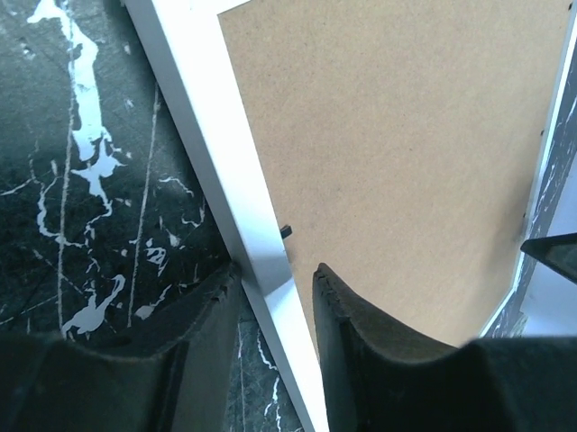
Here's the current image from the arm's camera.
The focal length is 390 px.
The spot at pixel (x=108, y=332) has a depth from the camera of 12.0 cm.
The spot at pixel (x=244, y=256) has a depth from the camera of 13.9 cm.
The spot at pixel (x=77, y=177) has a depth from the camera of 9.8 cm.
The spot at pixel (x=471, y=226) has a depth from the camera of 32.0 cm.
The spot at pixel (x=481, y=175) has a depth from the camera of 29.7 cm.
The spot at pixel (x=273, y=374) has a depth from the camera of 19.5 cm.
